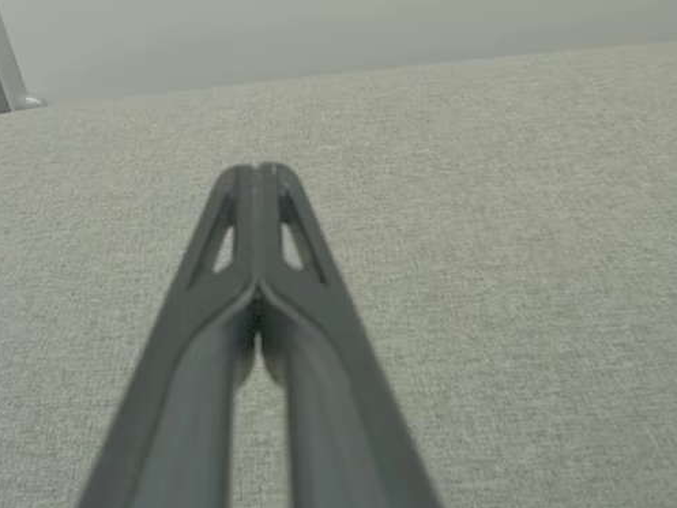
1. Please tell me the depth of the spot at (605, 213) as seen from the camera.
330 mm
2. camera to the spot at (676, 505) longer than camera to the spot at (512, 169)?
no
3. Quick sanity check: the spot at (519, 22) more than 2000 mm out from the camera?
no
